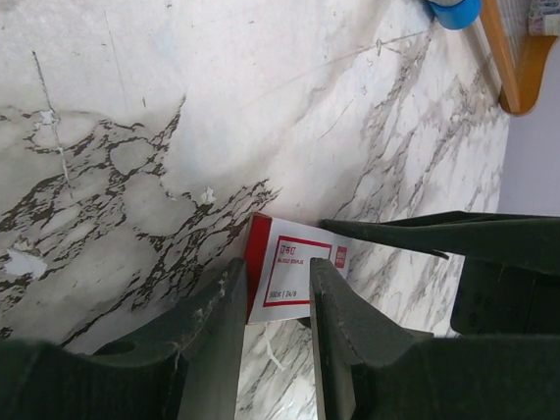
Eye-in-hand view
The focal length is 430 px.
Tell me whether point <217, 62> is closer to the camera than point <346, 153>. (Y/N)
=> Y
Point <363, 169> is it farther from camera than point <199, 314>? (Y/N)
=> Y
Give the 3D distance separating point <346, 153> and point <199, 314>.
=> 13.5 cm
